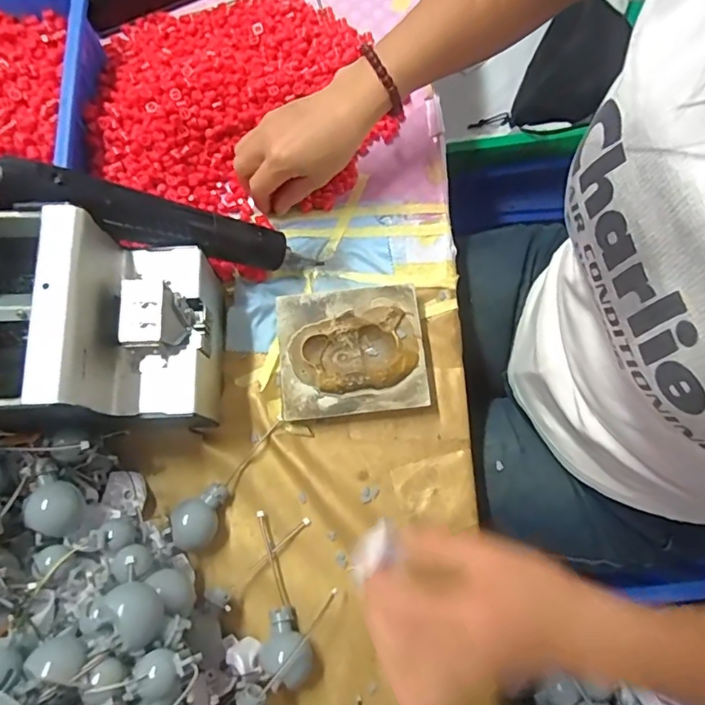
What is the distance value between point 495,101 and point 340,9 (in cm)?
41.3

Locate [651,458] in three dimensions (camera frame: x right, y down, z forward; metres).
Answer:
(0.212, 0.075, 0.368)

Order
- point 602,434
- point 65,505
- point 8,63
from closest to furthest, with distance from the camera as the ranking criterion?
point 65,505, point 602,434, point 8,63

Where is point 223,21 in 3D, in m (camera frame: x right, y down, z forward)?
(-0.127, -0.326, 0.512)

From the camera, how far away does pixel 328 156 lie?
0.409 metres

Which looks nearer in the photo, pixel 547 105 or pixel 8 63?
pixel 8 63

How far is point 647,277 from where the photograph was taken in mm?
244

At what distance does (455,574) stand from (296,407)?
0.595ft

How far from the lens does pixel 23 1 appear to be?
1.494 ft

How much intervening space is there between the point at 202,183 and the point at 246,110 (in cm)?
7.8

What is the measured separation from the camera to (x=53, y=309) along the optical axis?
30.3 cm

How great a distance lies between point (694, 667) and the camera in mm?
274

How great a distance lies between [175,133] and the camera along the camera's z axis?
1.490ft

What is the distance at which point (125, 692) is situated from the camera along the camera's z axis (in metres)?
0.289

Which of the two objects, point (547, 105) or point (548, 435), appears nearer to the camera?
point (548, 435)

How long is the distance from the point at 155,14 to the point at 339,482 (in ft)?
1.614

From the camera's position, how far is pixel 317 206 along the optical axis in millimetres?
471

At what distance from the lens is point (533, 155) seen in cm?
83.0

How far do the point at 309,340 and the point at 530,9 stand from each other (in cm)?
30.3

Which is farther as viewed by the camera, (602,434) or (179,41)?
(179,41)

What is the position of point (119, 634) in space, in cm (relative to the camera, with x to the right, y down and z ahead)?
(-13.3, 16.1, 29.5)

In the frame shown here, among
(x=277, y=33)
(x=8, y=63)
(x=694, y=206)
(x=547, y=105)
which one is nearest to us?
(x=694, y=206)

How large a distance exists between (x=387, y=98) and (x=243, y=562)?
0.378 metres
